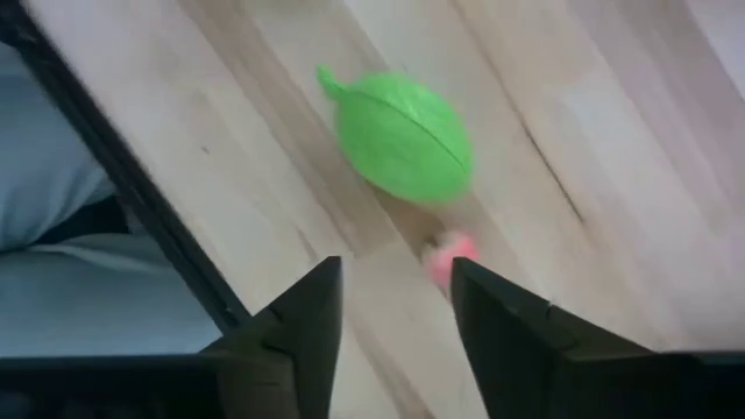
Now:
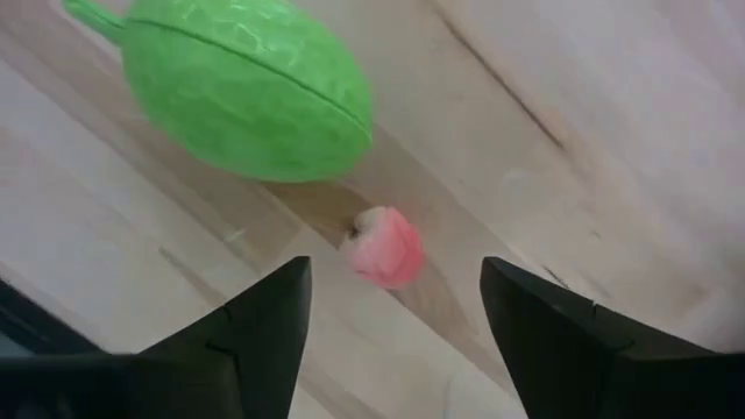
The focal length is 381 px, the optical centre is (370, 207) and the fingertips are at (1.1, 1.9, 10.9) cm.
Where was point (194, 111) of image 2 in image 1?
[382, 150]
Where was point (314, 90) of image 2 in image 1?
[451, 152]
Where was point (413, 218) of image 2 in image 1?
[477, 244]
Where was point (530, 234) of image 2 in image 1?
[548, 272]
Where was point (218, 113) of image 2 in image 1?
[394, 155]
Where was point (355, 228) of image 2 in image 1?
[436, 242]
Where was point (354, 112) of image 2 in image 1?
[466, 169]
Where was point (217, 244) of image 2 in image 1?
[332, 230]
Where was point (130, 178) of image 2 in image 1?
[295, 181]
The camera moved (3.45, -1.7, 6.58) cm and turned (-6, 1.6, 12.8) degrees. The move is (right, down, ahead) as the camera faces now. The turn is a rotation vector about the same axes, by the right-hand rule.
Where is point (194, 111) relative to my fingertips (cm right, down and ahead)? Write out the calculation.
Same point in image 1: (382, 150)
Lens distortion: small
With the camera's turn undone = (382, 150) rotated by (6, -1.6, -12.8) degrees = (354, 109)
Disparity in x = 354 - 194 = 160 px
Pixels from centre = 354 - 370 = -16 px
Depth = (focal length * move right - pixels from centre * move ahead) / disparity = (381 * 3.45 - (-16) * 6.58) / 160 = (1314.45 - (-105.28)) / 160 = 1419.73 / 160 = 8.9 cm
Right of the camera = (x - centre x) * depth / focal length = (194 - 370) * 8.9 / 381 = -4.1 cm
Down from the camera = (y - centre y) * depth / focal length = (111 - 207) * 8.9 / 381 = -2.2 cm
From the fingertips = (right, down, depth) - fingertips = (-4.1, -2.2, 8.9) - (1.1, 1.9, 10.9) = (-5.2, -4.1, -2.0) cm
Between the fingers? no
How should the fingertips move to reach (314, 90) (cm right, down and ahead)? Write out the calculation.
Same point in image 1: (451, 152)
Lens distortion: small
With the camera's turn undone = (451, 152) rotated by (6, -1.6, -12.8) degrees = (423, 95)
Disparity in x = 423 - 314 = 109 px
Pixels from centre = 423 - 370 = 53 px
Depth = (focal length * move right - pixels from centre * move ahead) / disparity = (381 * 3.45 - 53 * 6.58) / 109 = (1314.45 - 348.74) / 109 = 965.71 / 109 = 8.9 cm
Right of the camera = (x - centre x) * depth / focal length = (314 - 370) * 8.9 / 381 = -1.3 cm
Down from the camera = (y - centre y) * depth / focal length = (90 - 207) * 8.9 / 381 = -2.7 cm
From the fingertips = (right, down, depth) - fingertips = (-1.3, -2.7, 8.9) - (1.1, 1.9, 10.9) = (-2.4, -4.6, -2.0) cm
Between the fingers? no
